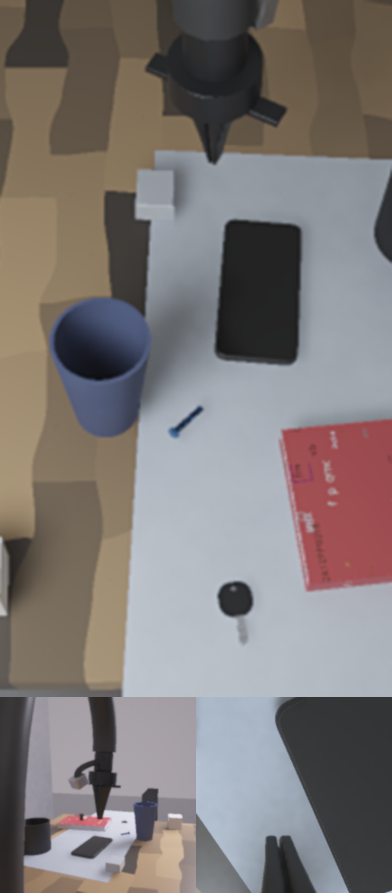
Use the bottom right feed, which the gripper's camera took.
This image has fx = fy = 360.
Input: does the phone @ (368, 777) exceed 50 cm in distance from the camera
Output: No.
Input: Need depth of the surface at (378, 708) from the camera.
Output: 19.1 cm.
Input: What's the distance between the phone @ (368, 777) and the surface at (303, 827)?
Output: 5.0 cm.
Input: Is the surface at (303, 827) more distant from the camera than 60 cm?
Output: No.
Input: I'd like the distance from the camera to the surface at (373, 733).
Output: 19.6 cm.
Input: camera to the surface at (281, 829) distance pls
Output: 22.5 cm.
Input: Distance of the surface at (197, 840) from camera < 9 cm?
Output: No.
